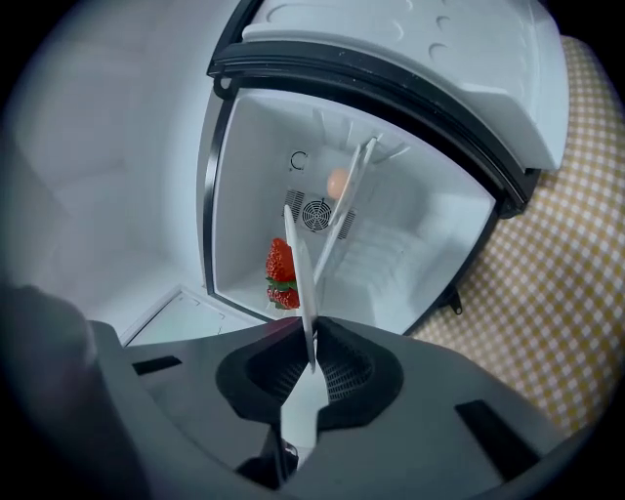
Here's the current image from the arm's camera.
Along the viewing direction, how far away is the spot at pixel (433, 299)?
8.8 in
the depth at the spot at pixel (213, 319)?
49.7 in
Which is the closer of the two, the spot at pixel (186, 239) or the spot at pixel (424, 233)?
The spot at pixel (424, 233)
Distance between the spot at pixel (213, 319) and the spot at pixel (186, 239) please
34.8 in
